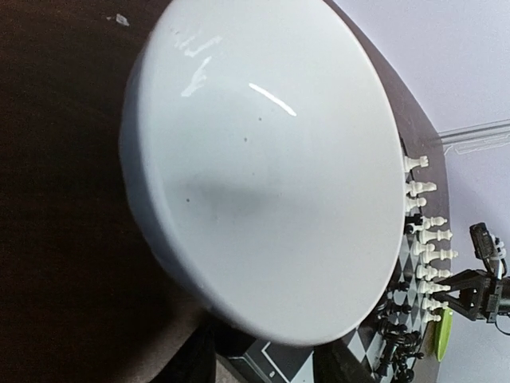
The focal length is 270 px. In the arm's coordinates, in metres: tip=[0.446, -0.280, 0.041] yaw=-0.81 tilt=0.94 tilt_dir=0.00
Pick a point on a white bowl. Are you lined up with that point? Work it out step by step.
White bowl: pixel (260, 155)
Spot straight below the gripper: (223, 324)
Offset right in the image ≈ 0.006 m
Offset up in the image ≈ 0.076 m
Image right, in the arm's axes = (cos(yaw), sin(yaw)) = (cos(-0.81), sin(-0.81)) = (0.689, -0.724)
Image up, in the arm's axes = (-sin(yaw), cos(yaw)) = (0.724, 0.689)
Move = offset right × image right + offset up × image up = 0.006 × (0.689, -0.724) + 0.076 × (0.724, 0.689) = (0.059, 0.048) m
Goal = tip + move = (0.446, -0.280) + (0.059, 0.048) = (0.505, -0.232) m
Length of the move = √(0.059² + 0.048²) = 0.076 m
Lined up (within 0.02 m)? 0.076 ≥ 0.02, so no
